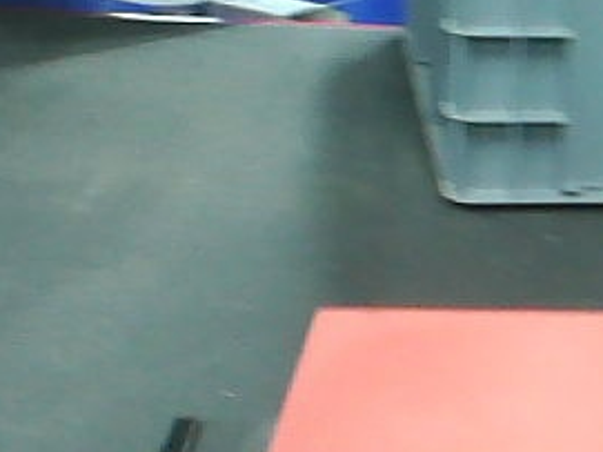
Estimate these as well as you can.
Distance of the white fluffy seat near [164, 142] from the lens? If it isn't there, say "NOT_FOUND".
NOT_FOUND
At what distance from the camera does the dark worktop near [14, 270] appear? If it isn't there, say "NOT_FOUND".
74.6 centimeters
